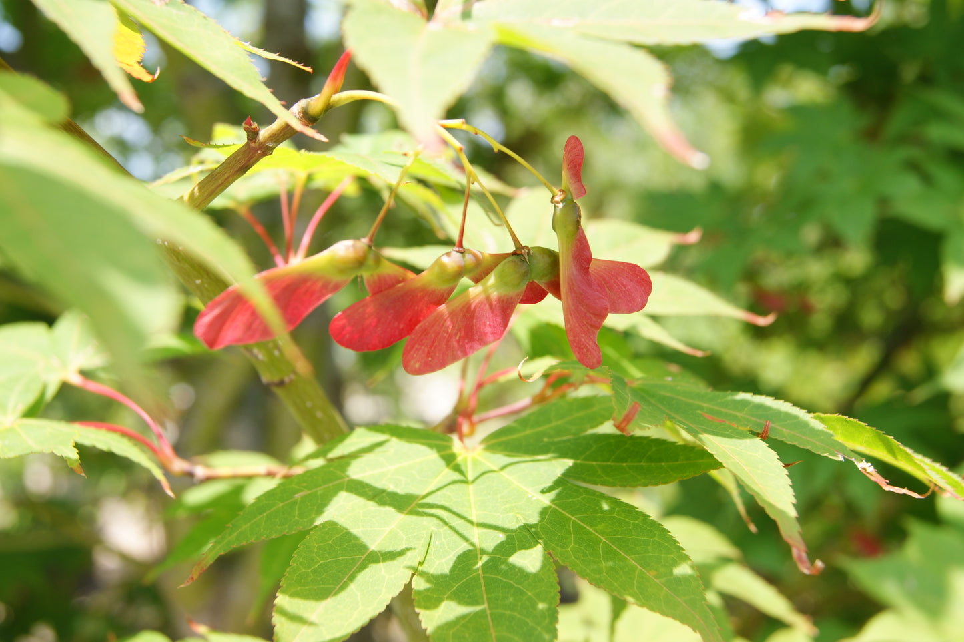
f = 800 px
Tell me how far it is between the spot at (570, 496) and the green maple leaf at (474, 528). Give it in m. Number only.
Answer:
0.014
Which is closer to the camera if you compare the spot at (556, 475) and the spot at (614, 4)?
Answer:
spot at (614, 4)
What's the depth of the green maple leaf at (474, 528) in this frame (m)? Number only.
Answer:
0.104
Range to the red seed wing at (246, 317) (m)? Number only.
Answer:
0.093
